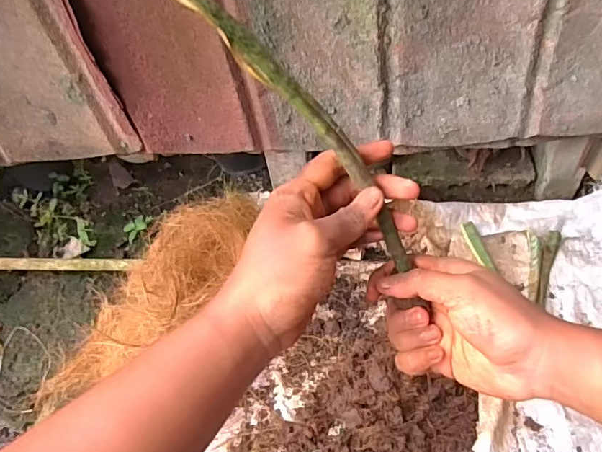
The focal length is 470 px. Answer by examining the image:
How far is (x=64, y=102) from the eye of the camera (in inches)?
27.81

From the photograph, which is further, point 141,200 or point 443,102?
point 141,200

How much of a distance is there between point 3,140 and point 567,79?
81.7cm

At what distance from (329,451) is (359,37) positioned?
1.893 feet

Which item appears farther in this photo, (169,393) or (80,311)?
(80,311)

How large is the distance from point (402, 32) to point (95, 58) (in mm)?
395

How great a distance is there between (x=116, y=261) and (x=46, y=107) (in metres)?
0.288

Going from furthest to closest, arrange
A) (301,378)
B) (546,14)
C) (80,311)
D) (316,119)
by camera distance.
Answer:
(80,311) → (301,378) → (546,14) → (316,119)

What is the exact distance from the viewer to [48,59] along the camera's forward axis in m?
0.653

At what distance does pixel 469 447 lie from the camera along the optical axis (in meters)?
0.667

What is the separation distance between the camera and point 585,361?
0.267 meters

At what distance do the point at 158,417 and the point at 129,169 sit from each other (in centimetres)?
91.6

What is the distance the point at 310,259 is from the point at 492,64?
1.571 feet

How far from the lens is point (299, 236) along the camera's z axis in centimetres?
28.0

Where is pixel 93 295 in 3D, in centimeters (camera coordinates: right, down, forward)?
(-38.1, 13.1, 90.4)

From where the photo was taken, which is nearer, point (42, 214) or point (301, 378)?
point (301, 378)

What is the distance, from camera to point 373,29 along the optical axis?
1.910ft

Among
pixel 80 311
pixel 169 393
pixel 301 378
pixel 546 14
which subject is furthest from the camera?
pixel 80 311

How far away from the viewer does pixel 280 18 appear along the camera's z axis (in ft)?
1.939

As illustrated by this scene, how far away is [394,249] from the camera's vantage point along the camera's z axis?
341 mm

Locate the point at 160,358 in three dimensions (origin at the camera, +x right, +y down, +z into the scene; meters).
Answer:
(-0.075, 0.073, 0.261)

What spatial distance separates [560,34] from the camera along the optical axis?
0.575 meters

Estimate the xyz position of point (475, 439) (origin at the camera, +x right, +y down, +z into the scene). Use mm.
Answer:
(262, 319, 670)
